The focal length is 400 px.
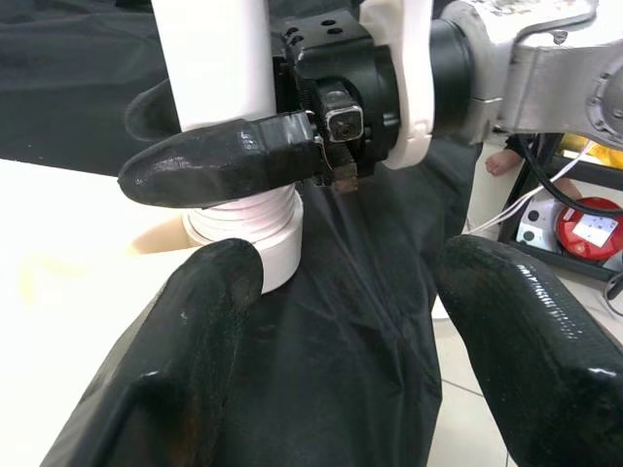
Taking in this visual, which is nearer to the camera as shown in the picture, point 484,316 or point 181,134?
point 484,316

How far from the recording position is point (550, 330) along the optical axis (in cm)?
6.1

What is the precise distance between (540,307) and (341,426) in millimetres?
95

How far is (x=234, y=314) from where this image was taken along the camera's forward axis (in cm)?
8.1

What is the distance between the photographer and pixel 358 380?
0.488 ft

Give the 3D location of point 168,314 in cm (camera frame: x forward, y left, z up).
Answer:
(6.4, 2.4, -1.3)

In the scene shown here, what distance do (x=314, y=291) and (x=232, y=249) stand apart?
0.093 m

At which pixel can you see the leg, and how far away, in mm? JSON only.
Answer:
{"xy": [215, 58], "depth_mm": 126}

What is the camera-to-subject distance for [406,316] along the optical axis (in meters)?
0.168

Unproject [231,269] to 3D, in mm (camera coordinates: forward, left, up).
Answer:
(85, 18, -8)

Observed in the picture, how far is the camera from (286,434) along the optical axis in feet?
0.438

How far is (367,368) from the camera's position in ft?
0.501

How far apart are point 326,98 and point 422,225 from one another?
0.107 meters

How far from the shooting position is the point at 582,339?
59 mm

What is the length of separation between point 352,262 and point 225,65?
0.341ft

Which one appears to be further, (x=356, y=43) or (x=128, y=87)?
(x=128, y=87)

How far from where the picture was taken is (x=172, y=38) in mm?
126

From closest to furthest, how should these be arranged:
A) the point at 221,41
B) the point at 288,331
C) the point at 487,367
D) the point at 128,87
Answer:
the point at 487,367, the point at 221,41, the point at 288,331, the point at 128,87
